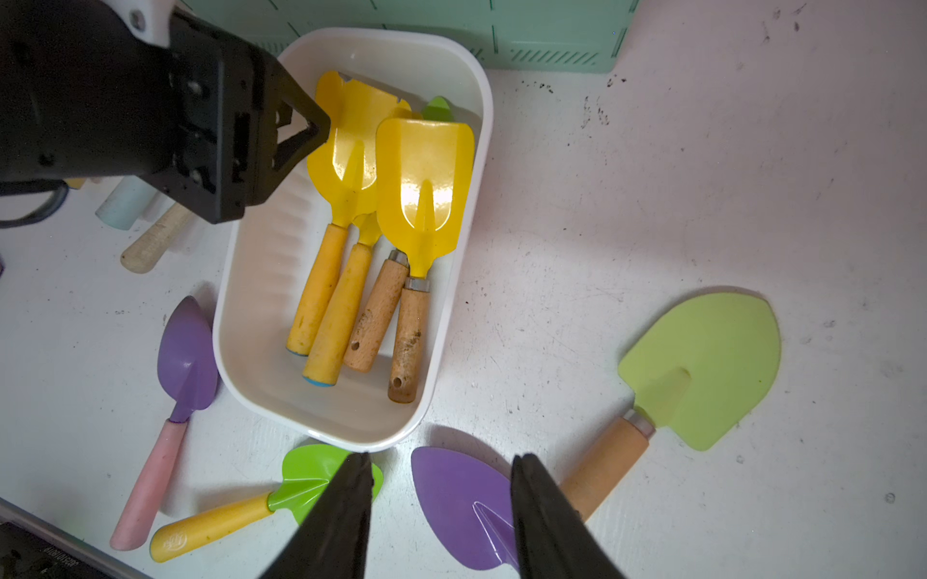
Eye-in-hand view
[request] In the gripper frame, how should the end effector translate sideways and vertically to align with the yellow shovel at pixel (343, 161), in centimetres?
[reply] left 8.4 / up 5.7
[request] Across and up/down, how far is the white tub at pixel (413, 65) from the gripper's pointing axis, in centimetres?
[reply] left 2.7 / up 11.7
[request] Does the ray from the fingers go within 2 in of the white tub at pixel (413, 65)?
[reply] No
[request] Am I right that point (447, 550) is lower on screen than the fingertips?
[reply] Yes
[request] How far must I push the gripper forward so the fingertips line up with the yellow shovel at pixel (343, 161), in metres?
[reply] 0.206
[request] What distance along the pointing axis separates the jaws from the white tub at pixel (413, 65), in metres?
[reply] 0.208
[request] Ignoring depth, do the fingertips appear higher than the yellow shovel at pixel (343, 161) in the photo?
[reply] No
